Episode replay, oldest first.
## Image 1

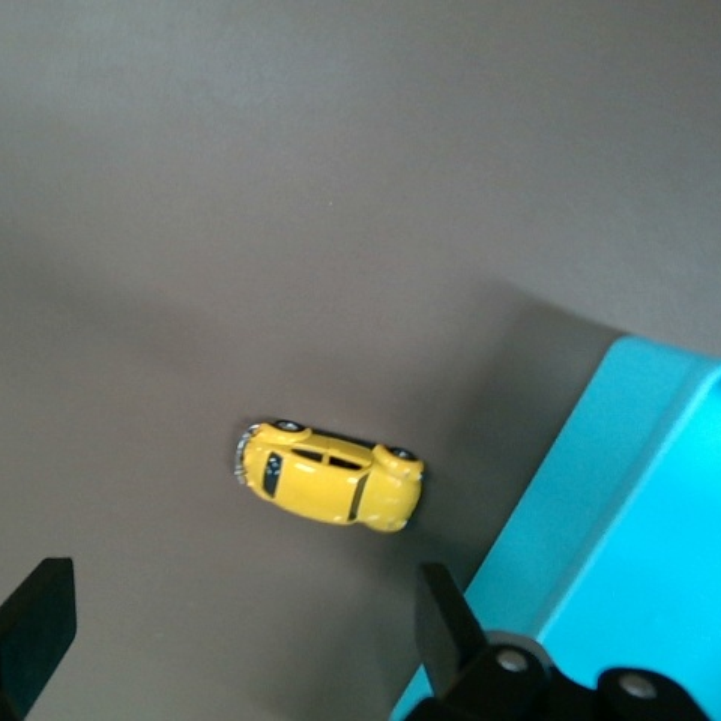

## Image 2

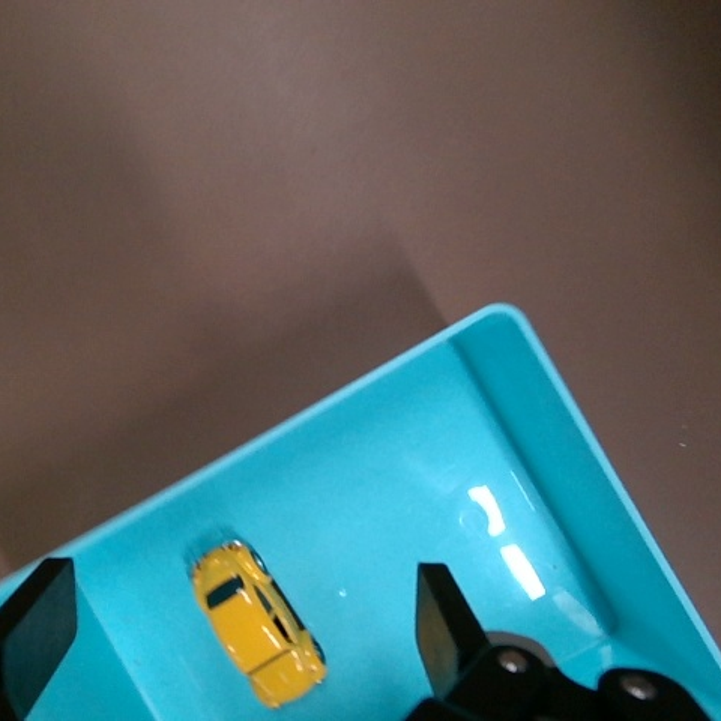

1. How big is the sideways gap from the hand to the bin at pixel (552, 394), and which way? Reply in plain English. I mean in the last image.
I'd say 14.1 cm right.
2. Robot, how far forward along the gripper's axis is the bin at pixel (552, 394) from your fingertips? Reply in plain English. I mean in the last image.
Close to 12.3 cm.
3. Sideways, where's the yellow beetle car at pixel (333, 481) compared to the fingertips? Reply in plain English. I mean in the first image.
About 3.6 cm right, I think.
